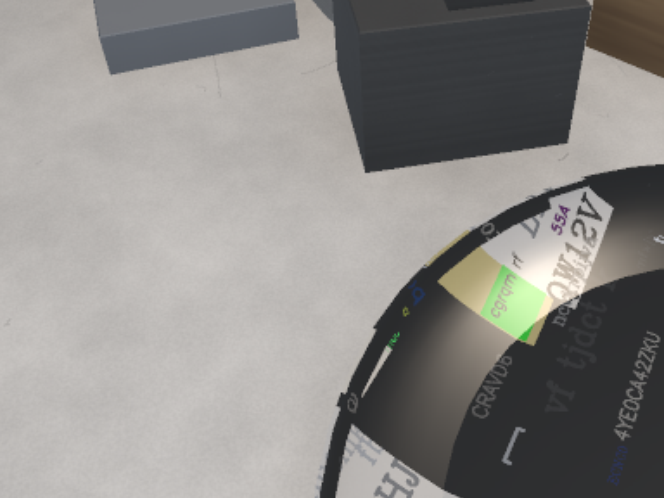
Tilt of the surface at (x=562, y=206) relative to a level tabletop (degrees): 44 deg
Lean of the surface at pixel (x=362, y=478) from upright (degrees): 57 deg
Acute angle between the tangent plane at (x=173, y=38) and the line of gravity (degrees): 0 deg
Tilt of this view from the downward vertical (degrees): 43 deg
